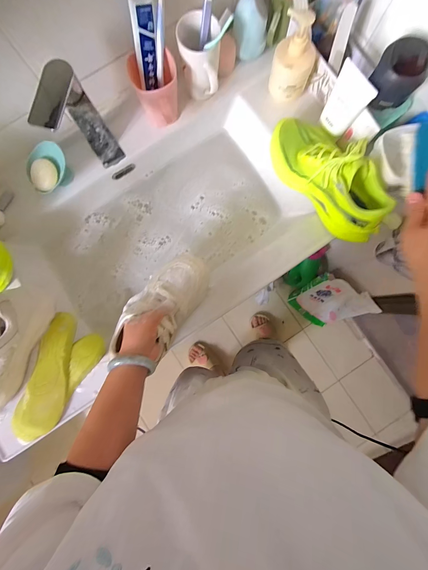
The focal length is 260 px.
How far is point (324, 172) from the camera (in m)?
0.433
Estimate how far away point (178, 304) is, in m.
0.434
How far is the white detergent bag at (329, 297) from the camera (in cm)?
115.8
